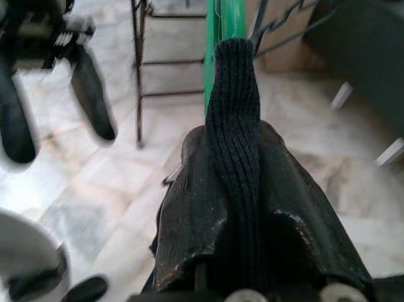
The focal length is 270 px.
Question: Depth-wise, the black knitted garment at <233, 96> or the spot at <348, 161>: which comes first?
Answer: black knitted garment at <233, 96>

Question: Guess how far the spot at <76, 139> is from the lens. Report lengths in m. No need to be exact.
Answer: 1.12

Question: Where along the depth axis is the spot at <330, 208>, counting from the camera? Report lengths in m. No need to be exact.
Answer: 0.06

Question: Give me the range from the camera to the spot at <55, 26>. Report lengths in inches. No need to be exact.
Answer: 8

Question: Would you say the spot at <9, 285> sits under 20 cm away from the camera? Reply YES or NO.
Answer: NO

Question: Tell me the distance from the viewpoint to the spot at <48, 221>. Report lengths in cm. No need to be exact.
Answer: 89

